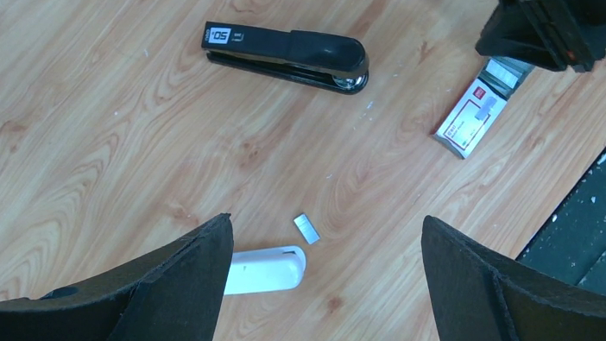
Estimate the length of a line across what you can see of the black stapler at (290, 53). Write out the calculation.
Real span ~ 14.4 cm
Endpoints: (204, 37), (367, 69)
Span in the image = sqrt((367 - 204)**2 + (69 - 37)**2) = 166 px
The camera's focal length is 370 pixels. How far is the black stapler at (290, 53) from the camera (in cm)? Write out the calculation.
Distance = focal length * real span / span in the image = 370 * 14.4 / 166 = 32.1 cm
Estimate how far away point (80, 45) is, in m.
0.35
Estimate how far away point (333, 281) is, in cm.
36.9
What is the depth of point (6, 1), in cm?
34.6
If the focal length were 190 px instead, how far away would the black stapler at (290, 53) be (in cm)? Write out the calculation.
Distance = focal length * real span / span in the image = 190 * 14.4 / 166 = 16.5 cm
